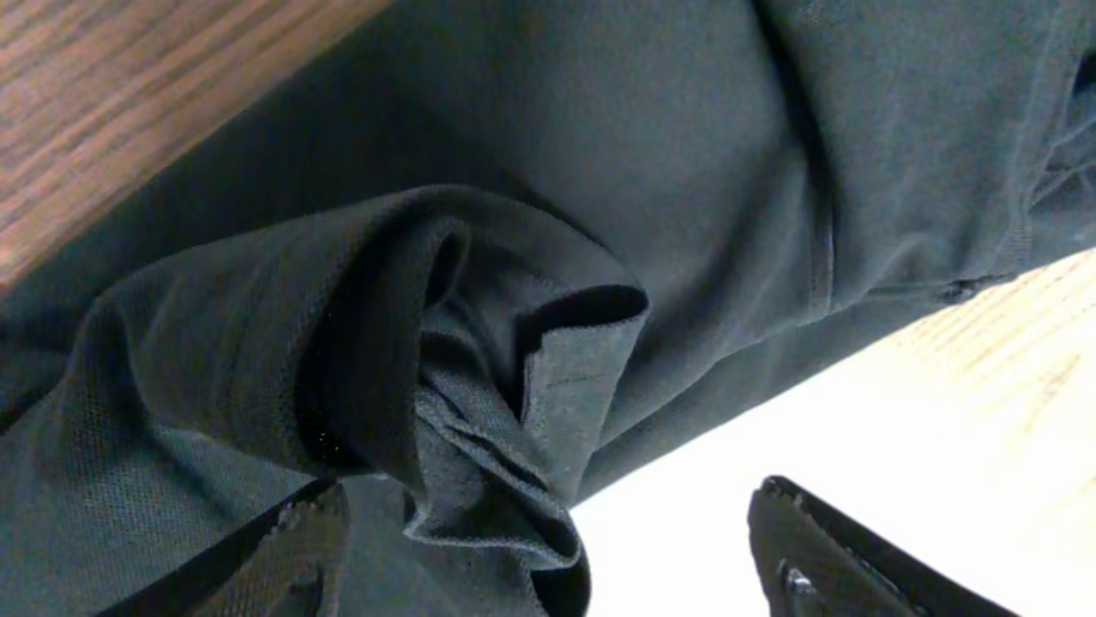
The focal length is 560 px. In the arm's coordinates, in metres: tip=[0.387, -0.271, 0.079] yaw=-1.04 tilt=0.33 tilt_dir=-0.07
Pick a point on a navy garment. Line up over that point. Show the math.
Navy garment: at (572, 213)
Going straight down, the gripper lands at: (511, 404)
Offset right in the picture ≈ 0.018 m
Offset up in the picture ≈ 0.049 m
Picture right, in the arm's axes = (cos(yaw), sin(yaw)) = (cos(-1.04), sin(-1.04)) = (0.506, -0.862)
Picture up, in the arm's axes = (-sin(yaw), cos(yaw)) = (0.862, 0.506)
Move = offset right × picture right + offset up × picture up = 0.018 × (0.506, -0.862) + 0.049 × (0.862, 0.506) = (0.051, 0.009) m
Goal = tip + move = (0.387, -0.271) + (0.051, 0.009) = (0.438, -0.262) m
Length of the move = √(0.051² + 0.009²) = 0.052 m
Lined up already (within 0.02 m)? 0.052 ≥ 0.02, so no
